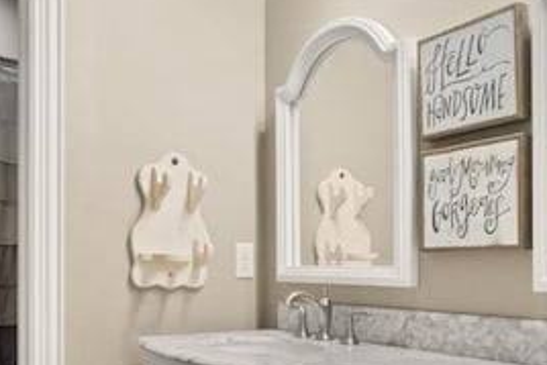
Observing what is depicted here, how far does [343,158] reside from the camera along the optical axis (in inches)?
76.8

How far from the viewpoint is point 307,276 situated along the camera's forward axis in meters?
2.01

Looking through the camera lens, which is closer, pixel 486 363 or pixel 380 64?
pixel 486 363

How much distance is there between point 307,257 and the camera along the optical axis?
2.04 meters

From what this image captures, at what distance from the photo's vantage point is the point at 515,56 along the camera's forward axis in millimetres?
1488

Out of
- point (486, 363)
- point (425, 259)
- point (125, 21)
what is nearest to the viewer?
point (486, 363)

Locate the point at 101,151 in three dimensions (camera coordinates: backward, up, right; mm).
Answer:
(-1872, 91, -548)

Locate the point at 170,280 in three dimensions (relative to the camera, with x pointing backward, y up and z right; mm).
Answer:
(-1950, -331, -348)

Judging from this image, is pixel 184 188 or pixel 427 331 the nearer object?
pixel 427 331

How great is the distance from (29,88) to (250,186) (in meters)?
0.83

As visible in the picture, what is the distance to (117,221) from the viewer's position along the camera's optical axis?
1.88 metres

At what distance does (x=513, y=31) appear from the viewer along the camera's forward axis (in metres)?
1.50

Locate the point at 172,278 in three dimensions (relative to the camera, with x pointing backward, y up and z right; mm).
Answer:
(-1955, -325, -342)

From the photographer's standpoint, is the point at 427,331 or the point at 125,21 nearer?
the point at 427,331

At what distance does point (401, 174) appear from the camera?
5.73ft

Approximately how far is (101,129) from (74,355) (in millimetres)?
712

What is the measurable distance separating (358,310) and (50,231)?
0.96 m

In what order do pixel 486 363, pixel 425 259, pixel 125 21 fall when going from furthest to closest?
pixel 125 21, pixel 425 259, pixel 486 363

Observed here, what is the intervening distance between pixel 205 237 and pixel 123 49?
669 millimetres

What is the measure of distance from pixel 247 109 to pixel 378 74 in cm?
56

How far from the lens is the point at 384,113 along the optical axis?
1.83m

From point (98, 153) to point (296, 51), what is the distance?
79 cm

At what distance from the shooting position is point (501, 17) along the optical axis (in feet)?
5.01
